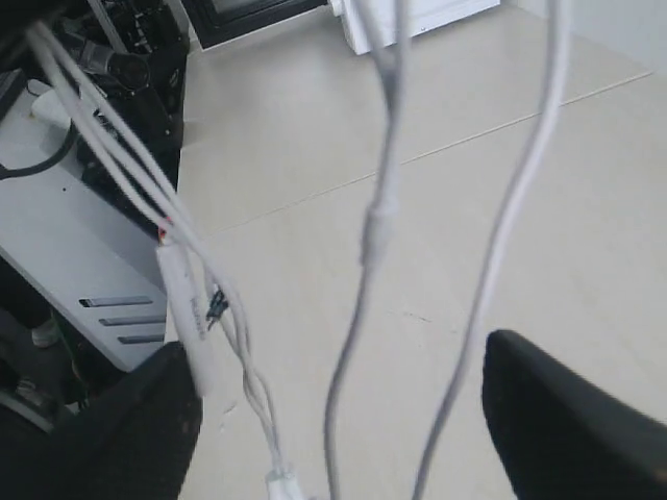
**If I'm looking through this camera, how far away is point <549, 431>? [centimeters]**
8.8 cm.

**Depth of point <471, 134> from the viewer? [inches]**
28.6 in.

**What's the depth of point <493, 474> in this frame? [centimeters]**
37.6 cm.

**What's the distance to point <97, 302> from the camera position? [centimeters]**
124.6 cm.

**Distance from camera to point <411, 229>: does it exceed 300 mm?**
Yes.

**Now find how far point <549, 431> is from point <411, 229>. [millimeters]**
524 mm.

